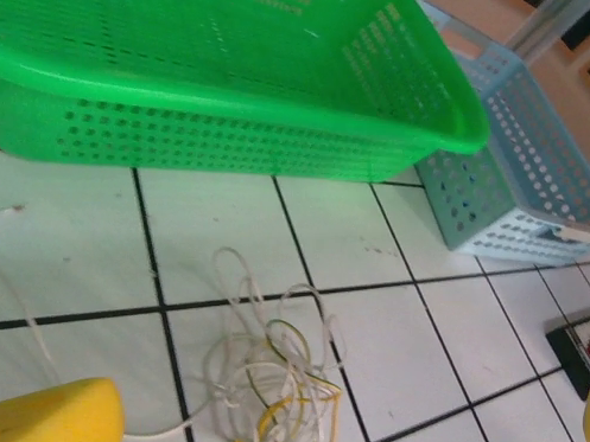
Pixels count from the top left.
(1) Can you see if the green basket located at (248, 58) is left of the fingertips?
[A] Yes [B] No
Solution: [A]
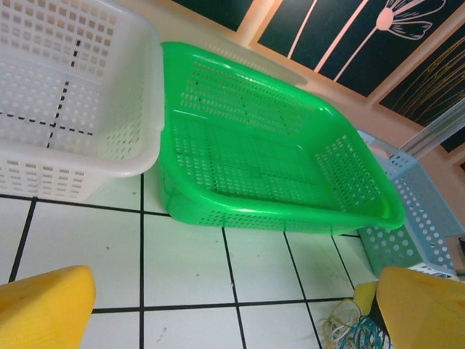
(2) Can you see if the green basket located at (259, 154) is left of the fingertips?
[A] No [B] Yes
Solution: [A]
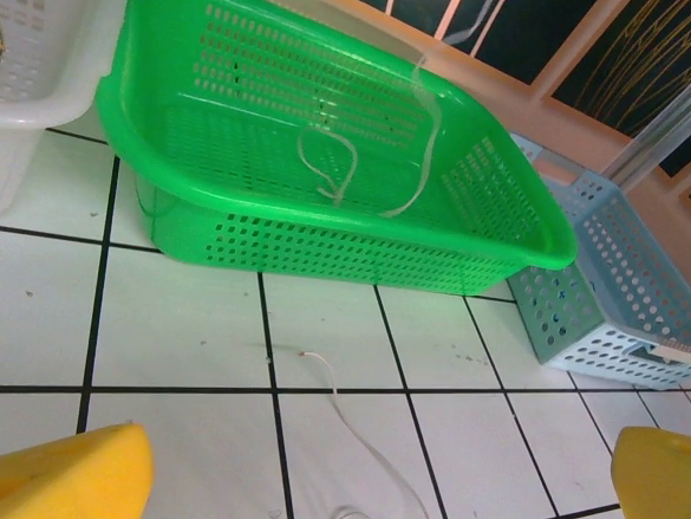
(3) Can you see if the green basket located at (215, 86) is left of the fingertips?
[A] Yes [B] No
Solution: [A]
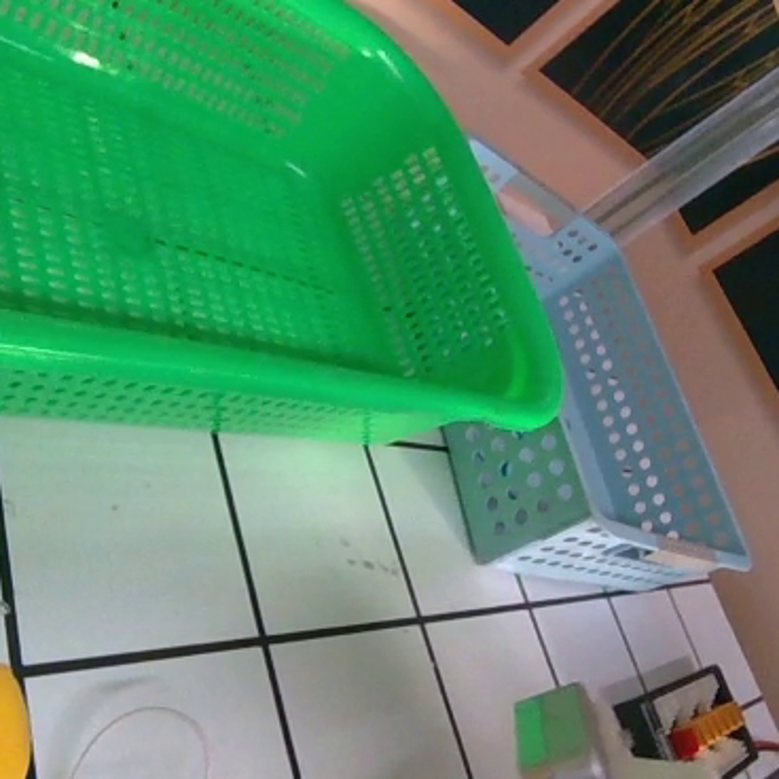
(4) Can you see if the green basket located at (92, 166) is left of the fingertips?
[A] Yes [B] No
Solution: [A]
